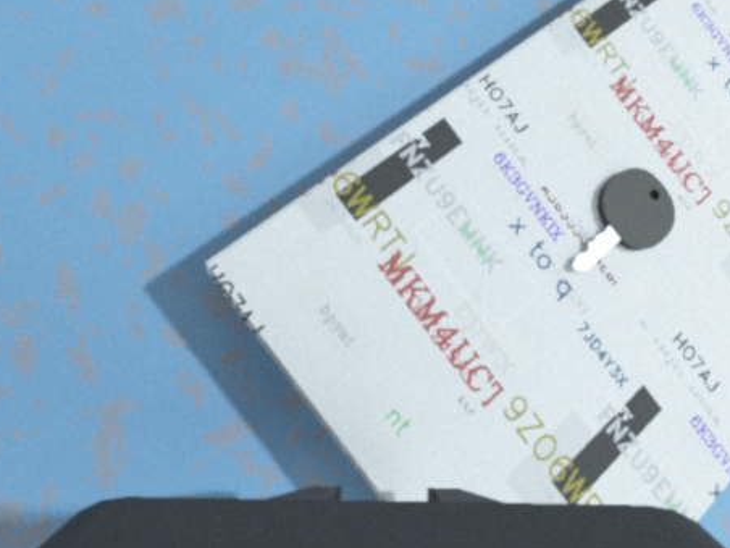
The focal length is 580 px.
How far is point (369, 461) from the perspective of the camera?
6.48 inches

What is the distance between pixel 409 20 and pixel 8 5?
0.438ft

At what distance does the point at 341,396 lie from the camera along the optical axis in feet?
0.541

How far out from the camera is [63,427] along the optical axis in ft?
0.561

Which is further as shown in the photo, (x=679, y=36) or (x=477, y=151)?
(x=679, y=36)

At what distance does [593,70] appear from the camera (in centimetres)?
19.9

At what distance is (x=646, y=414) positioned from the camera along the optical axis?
18.7 centimetres

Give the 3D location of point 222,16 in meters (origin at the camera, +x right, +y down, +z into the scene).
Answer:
(-0.049, -0.089, 0.196)

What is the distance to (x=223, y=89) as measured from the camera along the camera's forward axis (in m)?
0.193

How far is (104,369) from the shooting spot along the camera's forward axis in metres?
0.175

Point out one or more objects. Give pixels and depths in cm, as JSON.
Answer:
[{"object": "book", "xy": [493, 223], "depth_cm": 18.2}, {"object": "key", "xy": [629, 215], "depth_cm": 19.0}]

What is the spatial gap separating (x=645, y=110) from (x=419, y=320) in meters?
0.114

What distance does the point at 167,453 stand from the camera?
0.176 metres

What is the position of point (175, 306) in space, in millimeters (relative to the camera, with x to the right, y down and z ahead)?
(-59, 10, 182)

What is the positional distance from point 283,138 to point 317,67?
3.0cm

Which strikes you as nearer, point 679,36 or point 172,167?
point 172,167

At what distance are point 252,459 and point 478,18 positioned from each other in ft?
0.588
